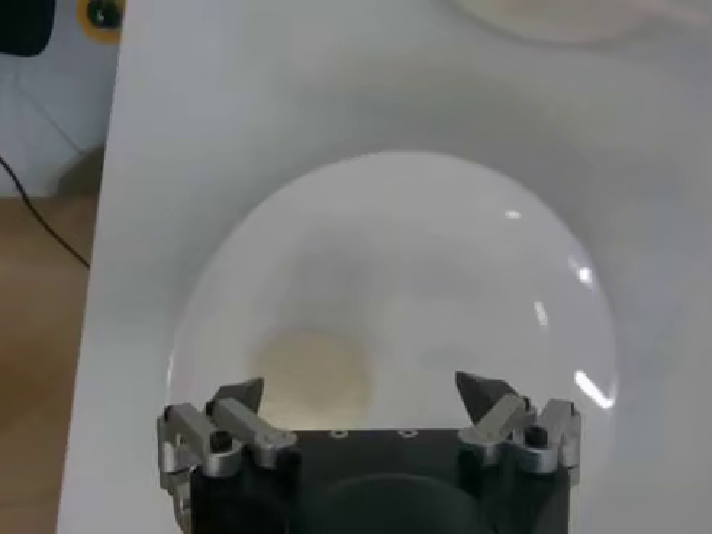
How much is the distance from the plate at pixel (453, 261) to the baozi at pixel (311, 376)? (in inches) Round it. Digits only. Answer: 5
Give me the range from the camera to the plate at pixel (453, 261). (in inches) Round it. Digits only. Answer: 13
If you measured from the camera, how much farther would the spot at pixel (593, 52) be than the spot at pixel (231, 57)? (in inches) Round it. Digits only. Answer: 2
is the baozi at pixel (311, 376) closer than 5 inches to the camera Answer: No.
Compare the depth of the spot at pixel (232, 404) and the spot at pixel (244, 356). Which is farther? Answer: spot at pixel (244, 356)
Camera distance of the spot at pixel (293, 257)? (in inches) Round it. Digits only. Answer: 12
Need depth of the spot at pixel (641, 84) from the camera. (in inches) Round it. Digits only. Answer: 15
